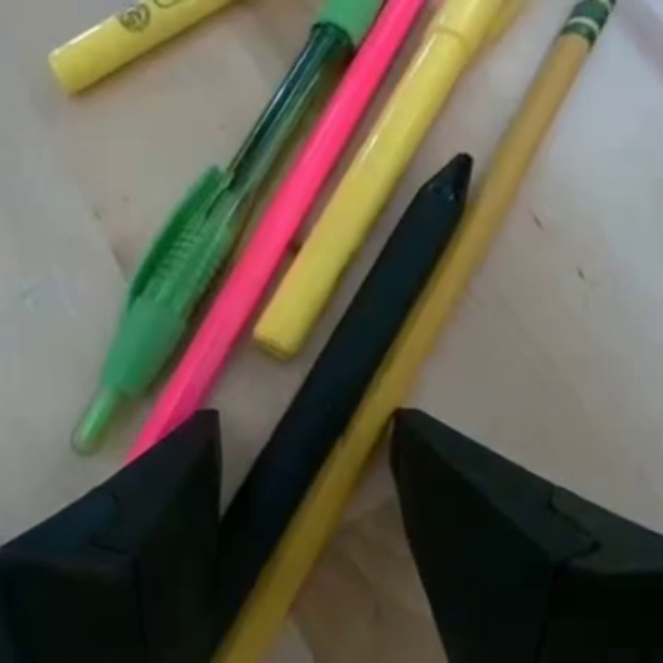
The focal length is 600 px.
- After spinning the image half a turn, is the green pen at (199, 249) on the left-hand side?
= no
- Suppose I rotate this shot 90° clockwise to make it portrait. Will the yellow marker at (374, 194) sit higher or lower in the frame than the green pen at (199, 249)?
= lower
